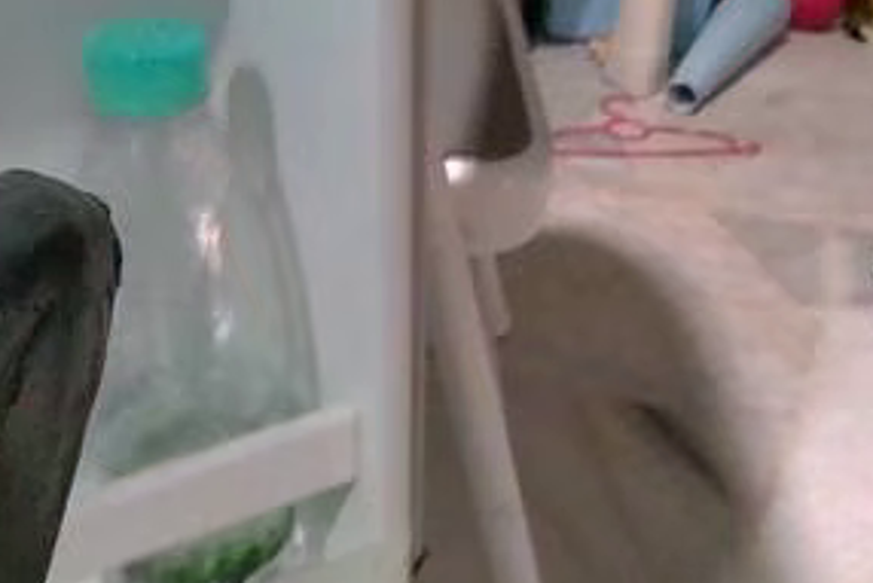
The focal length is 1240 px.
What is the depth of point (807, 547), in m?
0.871
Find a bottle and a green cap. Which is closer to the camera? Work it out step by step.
Bottle: at (212, 364), depth ≈ 38.3 cm
Green cap: at (141, 59), depth ≈ 30.1 cm
Comparison: 30.1 < 38.3
Closer to the camera: green cap
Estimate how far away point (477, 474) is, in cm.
57.1
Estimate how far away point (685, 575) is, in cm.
84.9
